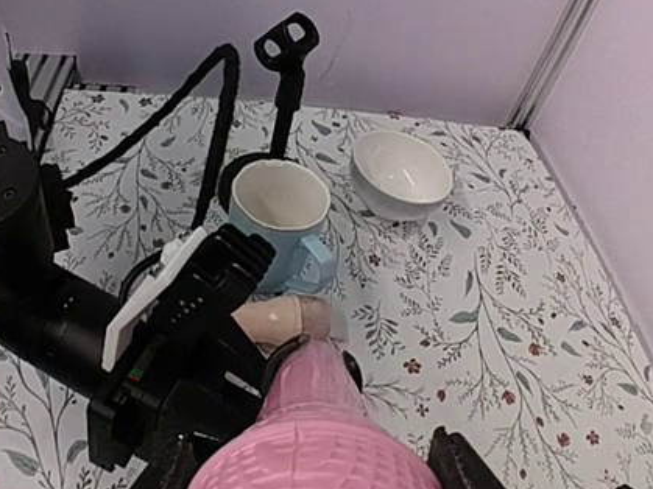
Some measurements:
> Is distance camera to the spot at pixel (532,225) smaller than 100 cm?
yep
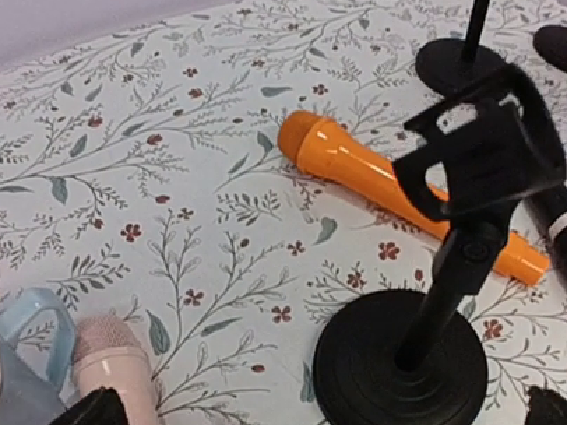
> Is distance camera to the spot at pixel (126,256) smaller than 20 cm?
nope
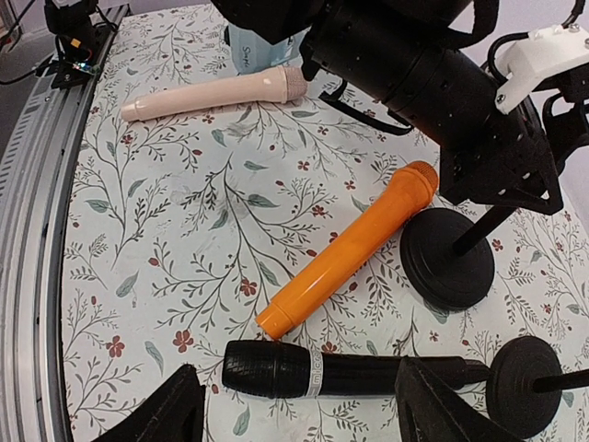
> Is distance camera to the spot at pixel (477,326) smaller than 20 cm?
nope
